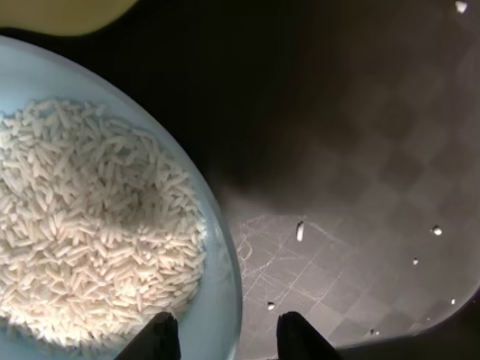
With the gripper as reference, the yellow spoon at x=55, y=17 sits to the left.
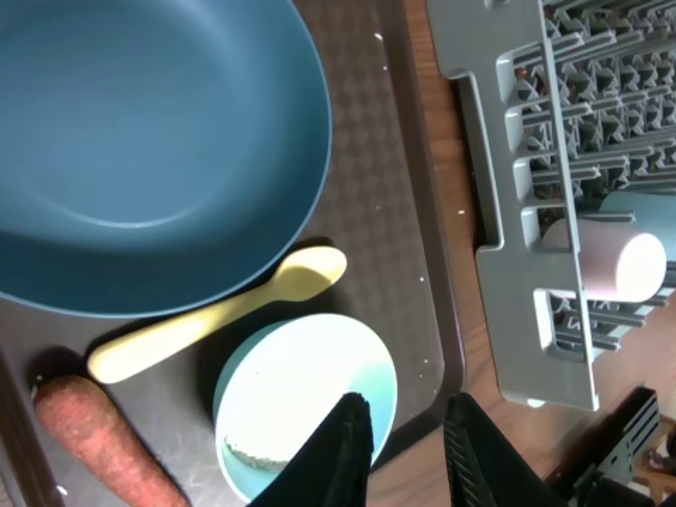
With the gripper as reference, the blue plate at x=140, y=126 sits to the left.
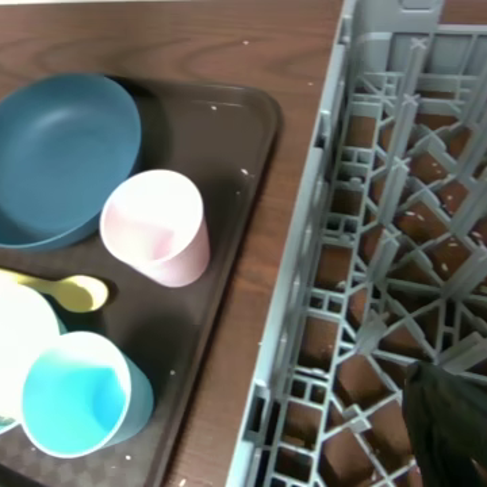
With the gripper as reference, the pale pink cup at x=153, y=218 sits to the left.
